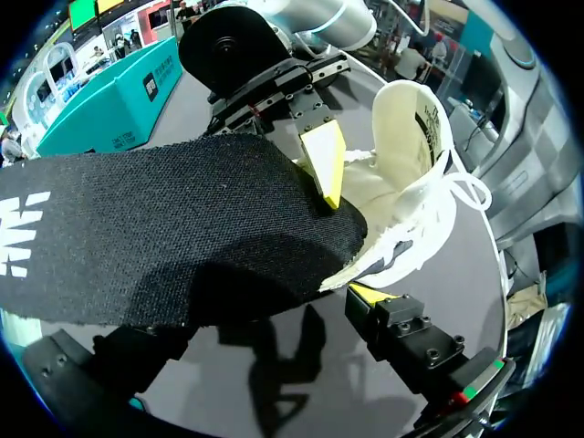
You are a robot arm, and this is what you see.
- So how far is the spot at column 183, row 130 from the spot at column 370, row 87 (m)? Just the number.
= 0.467
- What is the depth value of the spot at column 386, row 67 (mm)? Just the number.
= 1909
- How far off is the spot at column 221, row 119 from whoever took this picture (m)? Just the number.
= 0.133
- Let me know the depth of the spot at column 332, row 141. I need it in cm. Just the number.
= 9.0
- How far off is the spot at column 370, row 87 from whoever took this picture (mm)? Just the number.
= 397
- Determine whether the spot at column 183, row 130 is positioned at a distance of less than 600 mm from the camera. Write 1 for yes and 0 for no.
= 1
